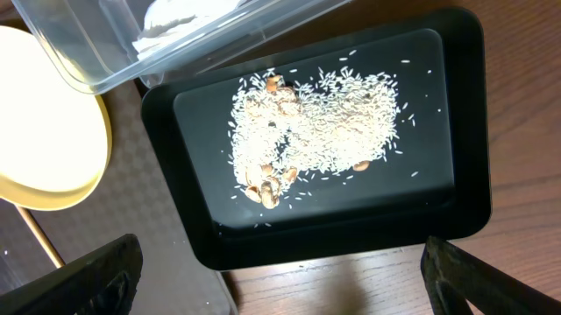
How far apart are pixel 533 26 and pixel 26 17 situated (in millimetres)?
358

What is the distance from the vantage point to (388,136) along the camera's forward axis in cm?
26.2

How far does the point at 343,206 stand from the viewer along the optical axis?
0.291m

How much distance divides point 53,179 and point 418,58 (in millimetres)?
399

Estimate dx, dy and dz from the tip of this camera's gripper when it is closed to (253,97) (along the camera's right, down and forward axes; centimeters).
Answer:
(-2.2, -9.0, 17.0)

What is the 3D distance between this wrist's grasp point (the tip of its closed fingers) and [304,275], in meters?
0.254

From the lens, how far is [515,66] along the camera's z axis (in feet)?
0.774

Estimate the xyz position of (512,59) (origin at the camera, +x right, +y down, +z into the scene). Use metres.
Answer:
(0.195, -0.080, 0.235)

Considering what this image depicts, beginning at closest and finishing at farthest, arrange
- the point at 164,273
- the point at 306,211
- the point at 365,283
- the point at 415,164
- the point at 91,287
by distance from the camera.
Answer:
1. the point at 91,287
2. the point at 415,164
3. the point at 306,211
4. the point at 365,283
5. the point at 164,273

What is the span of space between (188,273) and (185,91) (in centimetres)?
21.4

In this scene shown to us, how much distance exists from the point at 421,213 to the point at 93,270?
283 mm

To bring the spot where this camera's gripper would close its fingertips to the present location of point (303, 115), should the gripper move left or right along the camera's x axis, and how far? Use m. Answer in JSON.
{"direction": "right", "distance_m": 0.024}

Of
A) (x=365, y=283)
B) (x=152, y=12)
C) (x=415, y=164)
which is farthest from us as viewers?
(x=365, y=283)

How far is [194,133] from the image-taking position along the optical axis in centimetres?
28.4

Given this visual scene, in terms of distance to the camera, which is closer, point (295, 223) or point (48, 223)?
point (295, 223)

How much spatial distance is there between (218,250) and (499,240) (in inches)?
11.39

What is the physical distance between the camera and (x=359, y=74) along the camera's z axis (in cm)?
24.9

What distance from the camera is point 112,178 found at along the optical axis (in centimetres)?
31.1

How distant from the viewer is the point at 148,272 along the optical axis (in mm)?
346

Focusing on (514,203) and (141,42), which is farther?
(514,203)

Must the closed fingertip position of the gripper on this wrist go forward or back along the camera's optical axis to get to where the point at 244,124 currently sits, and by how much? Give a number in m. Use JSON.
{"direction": "forward", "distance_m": 0.179}

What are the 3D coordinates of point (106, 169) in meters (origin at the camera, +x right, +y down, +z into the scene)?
(-0.187, 0.014, 0.308)

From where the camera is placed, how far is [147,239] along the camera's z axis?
0.331m

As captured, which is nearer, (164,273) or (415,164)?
(415,164)

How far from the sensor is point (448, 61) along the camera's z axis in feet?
0.773

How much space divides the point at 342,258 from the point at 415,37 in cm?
23.0

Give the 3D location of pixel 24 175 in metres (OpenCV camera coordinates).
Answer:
(-0.290, 0.022, 0.322)
